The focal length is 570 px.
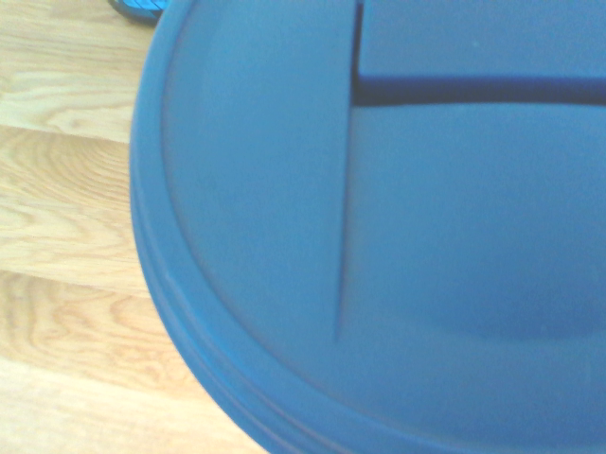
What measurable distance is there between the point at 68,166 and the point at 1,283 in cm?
8.8

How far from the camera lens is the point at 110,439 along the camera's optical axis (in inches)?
12.34

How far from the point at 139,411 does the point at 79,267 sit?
10.1 centimetres

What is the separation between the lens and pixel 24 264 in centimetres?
36.7

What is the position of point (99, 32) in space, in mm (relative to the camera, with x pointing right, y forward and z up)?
(-159, 452, 148)

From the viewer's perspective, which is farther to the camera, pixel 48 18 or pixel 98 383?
pixel 48 18

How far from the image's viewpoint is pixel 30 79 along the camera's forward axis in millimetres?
438

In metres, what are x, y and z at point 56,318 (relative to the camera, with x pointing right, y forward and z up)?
(-0.149, 0.348, -0.058)

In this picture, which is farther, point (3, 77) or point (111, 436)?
point (3, 77)

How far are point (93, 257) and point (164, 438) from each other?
0.399ft

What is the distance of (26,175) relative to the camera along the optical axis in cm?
39.8

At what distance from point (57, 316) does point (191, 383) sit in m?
0.10

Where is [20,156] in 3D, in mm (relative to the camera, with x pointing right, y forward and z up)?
(-199, 407, 46)

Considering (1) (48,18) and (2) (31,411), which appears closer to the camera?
(2) (31,411)

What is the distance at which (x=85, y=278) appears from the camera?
0.36 m

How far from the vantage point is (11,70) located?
0.45m

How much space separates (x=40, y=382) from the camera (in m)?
0.33

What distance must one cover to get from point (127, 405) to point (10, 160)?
7.86 inches

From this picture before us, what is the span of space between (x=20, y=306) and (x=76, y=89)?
16.8 centimetres

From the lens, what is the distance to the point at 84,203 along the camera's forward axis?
382mm

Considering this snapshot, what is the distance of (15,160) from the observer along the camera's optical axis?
0.41 meters
